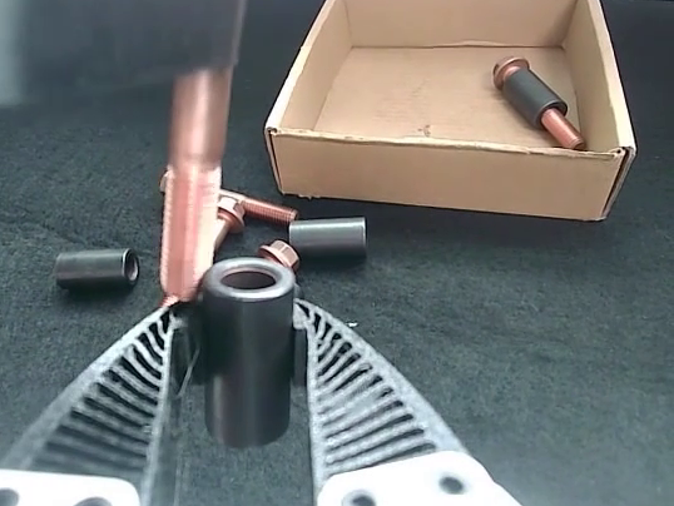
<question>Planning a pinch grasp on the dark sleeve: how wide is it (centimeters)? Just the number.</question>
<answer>1.9</answer>
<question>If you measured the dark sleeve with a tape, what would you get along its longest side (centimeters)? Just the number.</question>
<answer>4.2</answer>
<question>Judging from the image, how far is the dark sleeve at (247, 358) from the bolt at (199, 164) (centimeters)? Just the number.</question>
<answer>4.1</answer>
